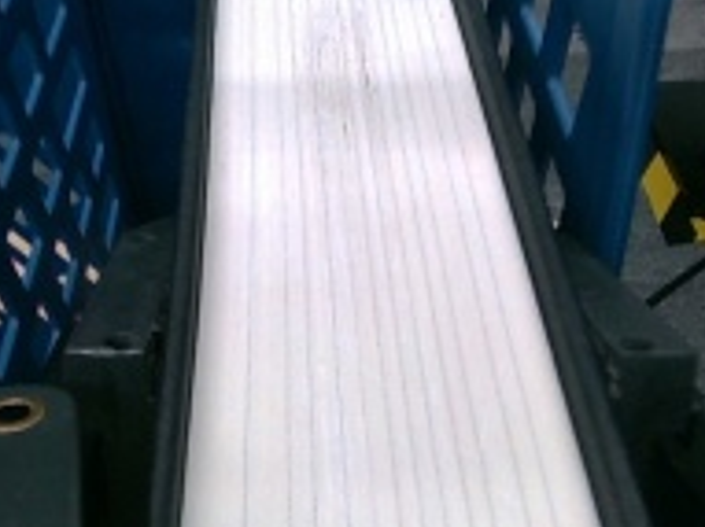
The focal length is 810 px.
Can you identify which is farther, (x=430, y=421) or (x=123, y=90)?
(x=123, y=90)

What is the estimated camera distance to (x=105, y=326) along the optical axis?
2.94 inches

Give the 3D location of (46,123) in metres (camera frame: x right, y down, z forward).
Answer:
(-0.056, -0.025, 0.139)

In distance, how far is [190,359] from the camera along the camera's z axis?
75 mm

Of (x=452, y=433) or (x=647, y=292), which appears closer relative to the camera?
(x=452, y=433)

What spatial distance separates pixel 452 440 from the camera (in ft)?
0.23

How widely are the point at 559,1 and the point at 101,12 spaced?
120 millimetres

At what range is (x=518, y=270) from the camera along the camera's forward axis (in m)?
0.08

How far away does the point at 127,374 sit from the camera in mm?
72

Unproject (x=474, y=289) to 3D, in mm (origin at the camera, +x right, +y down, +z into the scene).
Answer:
(12, 2, 81)

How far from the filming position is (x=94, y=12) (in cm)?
17.0

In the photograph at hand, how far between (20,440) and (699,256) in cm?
123.6

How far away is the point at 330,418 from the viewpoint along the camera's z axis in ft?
0.24

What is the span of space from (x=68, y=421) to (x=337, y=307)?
1.09 inches

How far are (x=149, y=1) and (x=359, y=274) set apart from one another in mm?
117

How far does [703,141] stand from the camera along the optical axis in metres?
1.29

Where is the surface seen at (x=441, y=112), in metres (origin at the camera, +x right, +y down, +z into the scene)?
(0.010, -0.018, 0.096)

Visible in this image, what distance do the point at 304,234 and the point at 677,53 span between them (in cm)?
154.4

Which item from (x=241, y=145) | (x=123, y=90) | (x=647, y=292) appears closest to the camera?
(x=241, y=145)

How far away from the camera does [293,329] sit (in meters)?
0.08

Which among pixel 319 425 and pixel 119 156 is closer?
pixel 319 425

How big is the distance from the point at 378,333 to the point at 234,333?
0.01 meters

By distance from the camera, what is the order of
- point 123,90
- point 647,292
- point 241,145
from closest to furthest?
point 241,145 → point 123,90 → point 647,292
